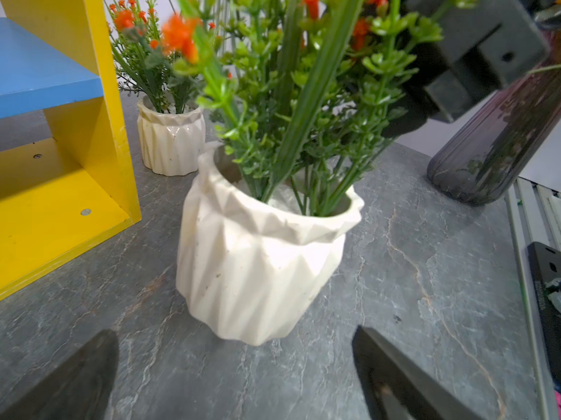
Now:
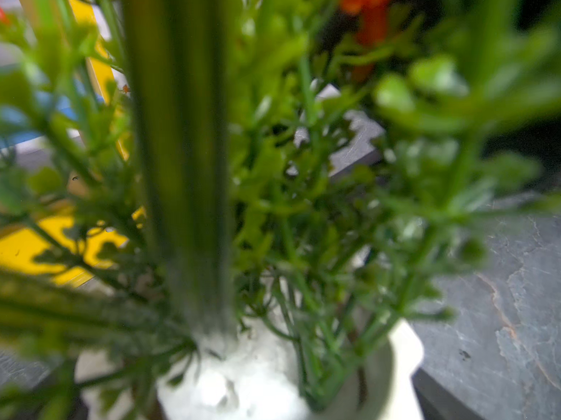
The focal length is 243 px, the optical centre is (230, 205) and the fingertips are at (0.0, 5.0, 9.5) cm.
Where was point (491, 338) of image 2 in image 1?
[414, 305]
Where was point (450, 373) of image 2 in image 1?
[387, 333]
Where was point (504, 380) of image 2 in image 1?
[422, 335]
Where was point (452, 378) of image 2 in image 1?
[389, 336]
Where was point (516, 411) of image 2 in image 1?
[429, 356]
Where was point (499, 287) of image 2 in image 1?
[420, 268]
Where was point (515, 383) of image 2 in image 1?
[429, 336]
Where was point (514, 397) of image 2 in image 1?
[428, 346]
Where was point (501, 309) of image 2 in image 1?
[421, 284]
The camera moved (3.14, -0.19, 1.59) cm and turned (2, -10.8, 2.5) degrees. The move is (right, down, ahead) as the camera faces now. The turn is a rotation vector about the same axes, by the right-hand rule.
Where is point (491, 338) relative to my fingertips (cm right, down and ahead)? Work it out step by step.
Same point in image 1: (414, 305)
Lens distortion: small
Corrected for the turn = (414, 305) rotated by (-2, 10.8, -2.5) degrees = (509, 325)
Disparity in x = 509 - 491 = 18 px
Pixels from centre = 509 - 230 = 279 px
Depth = (focal length * move right - pixels from centre * move ahead) / disparity = (243 * 3.14 - 279 * 1.59) / 18 = (763.02 - 443.61) / 18 = 319.41 / 18 = 17.7 cm
Right of the camera ≈ 19.1 cm
Down from the camera ≈ 9.1 cm
Offset = (right, down, depth) - fingertips = (19.1, 9.1, 17.7) - (0.0, 5.0, 9.5) = (19.1, 4.1, 8.2) cm
Between the fingers? no
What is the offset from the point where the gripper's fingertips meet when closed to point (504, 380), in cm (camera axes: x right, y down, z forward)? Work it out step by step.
Same point in image 1: (422, 335)
Lens distortion: small, but non-square pixels can throw off triangulation
Estimated depth ≈ 16.4 cm
Right of the camera ≈ 18.6 cm
Down from the camera ≈ 11.2 cm
Offset = (right, down, depth) - fingertips = (18.6, 11.2, 16.4) - (0.0, 5.0, 9.5) = (18.6, 6.2, 6.9) cm
Between the fingers? no
